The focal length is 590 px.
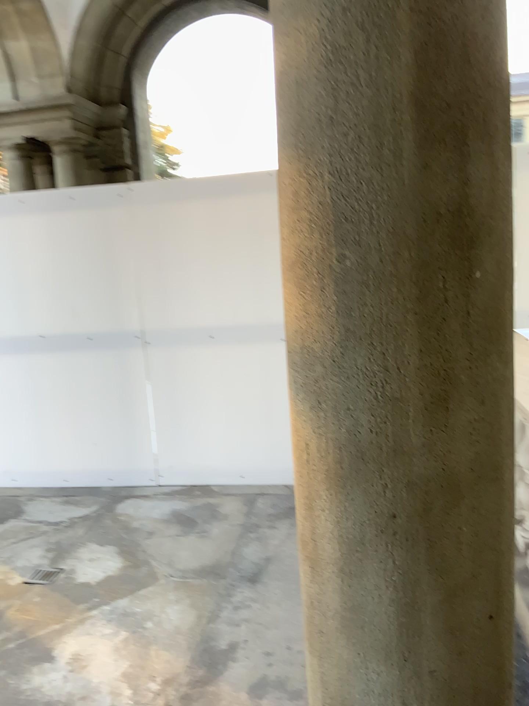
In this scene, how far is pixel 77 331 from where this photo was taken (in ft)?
13.5

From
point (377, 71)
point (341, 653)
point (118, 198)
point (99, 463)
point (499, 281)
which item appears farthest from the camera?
point (99, 463)

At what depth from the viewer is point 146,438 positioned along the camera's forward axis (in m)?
4.14

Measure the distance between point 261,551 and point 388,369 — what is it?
2.49 meters

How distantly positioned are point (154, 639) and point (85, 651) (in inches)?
11.3

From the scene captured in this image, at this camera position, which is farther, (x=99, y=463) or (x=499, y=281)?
(x=99, y=463)

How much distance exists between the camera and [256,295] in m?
3.88

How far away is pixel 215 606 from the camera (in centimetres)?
269

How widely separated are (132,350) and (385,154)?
3382mm

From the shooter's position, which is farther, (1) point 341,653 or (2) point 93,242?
(2) point 93,242

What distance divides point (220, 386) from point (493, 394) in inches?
122

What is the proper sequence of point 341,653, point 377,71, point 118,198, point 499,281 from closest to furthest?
point 377,71, point 499,281, point 341,653, point 118,198

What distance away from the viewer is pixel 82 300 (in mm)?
4055

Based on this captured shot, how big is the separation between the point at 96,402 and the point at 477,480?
3547 mm

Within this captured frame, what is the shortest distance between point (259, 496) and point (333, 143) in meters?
3.30

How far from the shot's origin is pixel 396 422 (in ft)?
3.05

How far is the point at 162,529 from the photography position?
3.46 meters

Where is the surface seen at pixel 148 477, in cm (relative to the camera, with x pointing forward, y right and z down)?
(418, -82, 94)

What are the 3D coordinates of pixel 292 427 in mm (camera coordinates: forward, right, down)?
(1074, 53, 151)

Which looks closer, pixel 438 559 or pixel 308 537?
pixel 438 559

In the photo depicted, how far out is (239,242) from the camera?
3.82 metres

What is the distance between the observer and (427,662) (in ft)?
3.28

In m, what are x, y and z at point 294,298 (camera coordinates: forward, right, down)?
(1.00, 0.05, -0.08)
